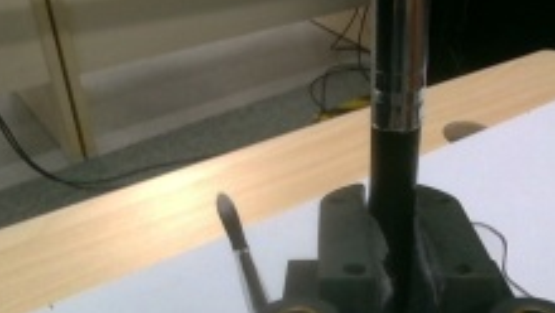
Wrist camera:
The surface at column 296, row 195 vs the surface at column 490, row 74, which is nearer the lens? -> The surface at column 296, row 195
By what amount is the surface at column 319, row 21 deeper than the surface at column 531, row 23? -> Roughly 94 centimetres
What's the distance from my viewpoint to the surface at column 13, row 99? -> Roughly 170 centimetres
